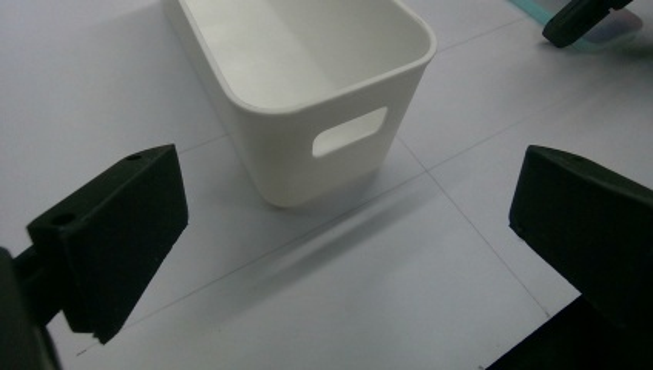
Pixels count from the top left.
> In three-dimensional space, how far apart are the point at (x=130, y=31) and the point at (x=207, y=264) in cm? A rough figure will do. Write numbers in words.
Twenty-three centimetres
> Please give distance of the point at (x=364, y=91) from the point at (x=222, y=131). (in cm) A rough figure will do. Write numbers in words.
Thirteen centimetres
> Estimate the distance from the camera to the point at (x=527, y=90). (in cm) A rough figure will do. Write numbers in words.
Twenty-seven centimetres
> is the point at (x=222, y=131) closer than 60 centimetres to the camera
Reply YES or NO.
YES
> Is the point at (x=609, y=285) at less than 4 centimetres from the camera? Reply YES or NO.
NO
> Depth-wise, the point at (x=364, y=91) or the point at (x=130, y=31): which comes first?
The point at (x=364, y=91)
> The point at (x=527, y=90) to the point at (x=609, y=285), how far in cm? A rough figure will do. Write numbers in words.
Twenty-five centimetres
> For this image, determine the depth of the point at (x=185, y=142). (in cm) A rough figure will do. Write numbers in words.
Twenty-three centimetres
